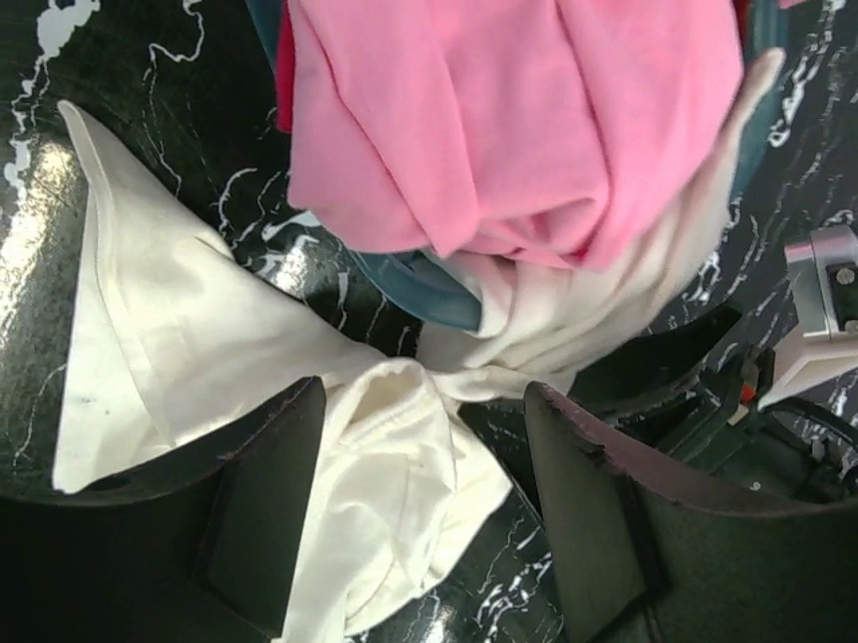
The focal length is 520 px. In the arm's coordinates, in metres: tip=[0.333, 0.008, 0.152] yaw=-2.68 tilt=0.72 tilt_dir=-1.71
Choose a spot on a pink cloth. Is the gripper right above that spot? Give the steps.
Pink cloth: at (526, 130)
Where the gripper would land: (303, 291)
Offset right in the picture ≈ 0.052 m
Offset up in the picture ≈ 0.075 m
Picture right, in the arm's axes = (cos(yaw), sin(yaw)) = (cos(-2.68), sin(-2.68)) = (-0.895, -0.445)
Picture up, in the arm's axes = (-sin(yaw), cos(yaw)) = (0.445, -0.895)
Move = offset right × picture right + offset up × picture up = 0.052 × (-0.895, -0.445) + 0.075 × (0.445, -0.895) = (-0.013, -0.090) m
New position = tip + move = (0.333, 0.008) + (-0.013, -0.090) = (0.320, -0.082) m
Length of the move = √((-0.013)² + (-0.090)²) = 0.091 m
Lined up (within 0.02 m)? 0.091 ≥ 0.02, so no
